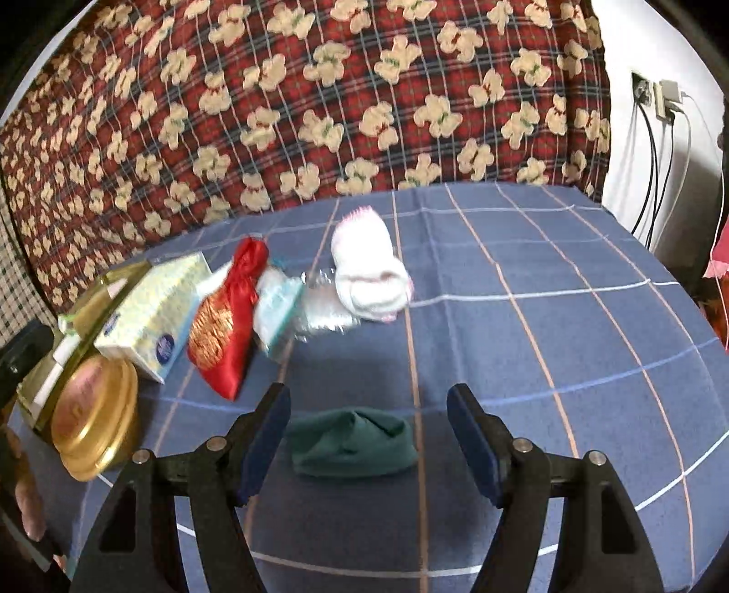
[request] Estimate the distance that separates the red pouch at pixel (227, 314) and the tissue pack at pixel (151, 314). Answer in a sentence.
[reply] They're about 3.4in apart.
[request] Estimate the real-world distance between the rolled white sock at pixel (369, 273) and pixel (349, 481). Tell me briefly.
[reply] roughly 4.9in
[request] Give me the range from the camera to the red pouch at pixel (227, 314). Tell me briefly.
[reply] Estimated at 6.8in.
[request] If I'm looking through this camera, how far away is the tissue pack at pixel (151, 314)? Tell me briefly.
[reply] Roughly 7.2in from the viewpoint.
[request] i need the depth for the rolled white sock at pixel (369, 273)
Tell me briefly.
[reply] Maybe 7.1in.
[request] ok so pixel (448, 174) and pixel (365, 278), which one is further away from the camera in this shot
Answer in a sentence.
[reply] The farther one is pixel (448, 174).
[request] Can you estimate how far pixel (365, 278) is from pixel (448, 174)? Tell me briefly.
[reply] Roughly 13.5in in a straight line.
